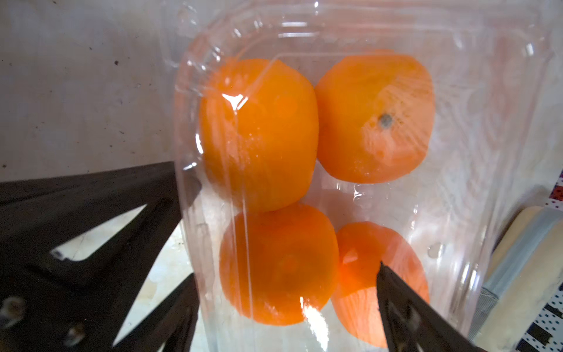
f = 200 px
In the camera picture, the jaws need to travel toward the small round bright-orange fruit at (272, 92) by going up.
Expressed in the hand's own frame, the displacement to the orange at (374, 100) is 0.04 meters to the right, 0.08 meters up and 0.03 meters forward.
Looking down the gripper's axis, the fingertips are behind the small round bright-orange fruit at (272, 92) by 0.03 meters.
